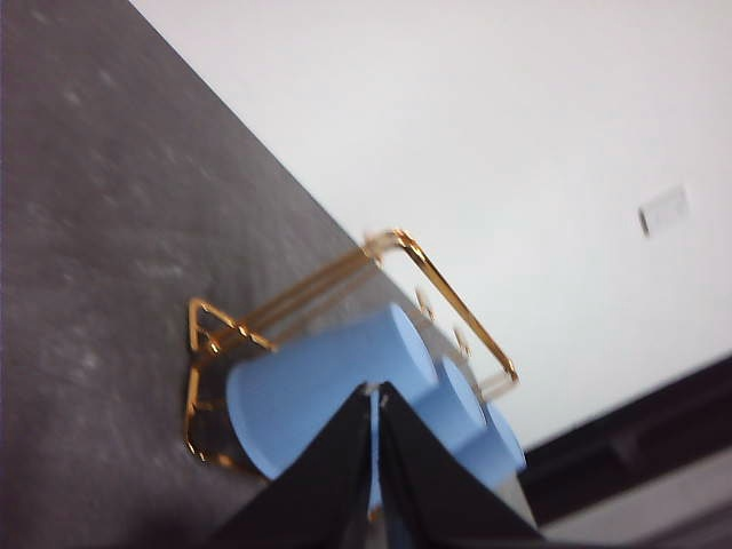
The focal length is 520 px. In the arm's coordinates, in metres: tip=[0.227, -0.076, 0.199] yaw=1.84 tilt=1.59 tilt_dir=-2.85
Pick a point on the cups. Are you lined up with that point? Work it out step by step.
Cups: pixel (320, 383)
Spot straight below the gripper: below the image
Gap right in the image ≈ 0.053 m
Gap up in the image ≈ 0.154 m
Image right, in the arm's axes = (cos(yaw), sin(yaw)) = (cos(1.84), sin(1.84)) = (-0.266, 0.964)
Image up, in the arm's axes = (-sin(yaw), cos(yaw)) = (-0.964, -0.266)
Move = gap right × image right + gap up × image up = 0.053 × (-0.266, 0.964) + 0.154 × (-0.964, -0.266) = (-0.163, 0.010) m
New position = tip + move = (0.227, -0.076) + (-0.163, 0.010) = (0.064, -0.066) m
Length of the move = √((-0.163)² + 0.010²) = 0.163 m
Lined up (within 0.02 m)? 0.163 ≥ 0.02, so no
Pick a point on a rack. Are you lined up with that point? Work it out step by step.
Rack: pixel (440, 286)
Spot straight below the gripper: below the image
Gap right in the image ≈ 0.076 m
Gap up in the image ≈ 0.242 m
Image right, in the arm's axes = (cos(yaw), sin(yaw)) = (cos(1.84), sin(1.84)) = (-0.266, 0.964)
Image up, in the arm's axes = (-sin(yaw), cos(yaw)) = (-0.964, -0.266)
Move = gap right × image right + gap up × image up = 0.076 × (-0.266, 0.964) + 0.242 × (-0.964, -0.266) = (-0.254, 0.009) m
New position = tip + move = (0.227, -0.076) + (-0.254, 0.009) = (-0.027, -0.067) m
Length of the move = √((-0.254)² + 0.009²) = 0.254 m
Lined up (within 0.02 m)? 0.254 ≥ 0.02, so no
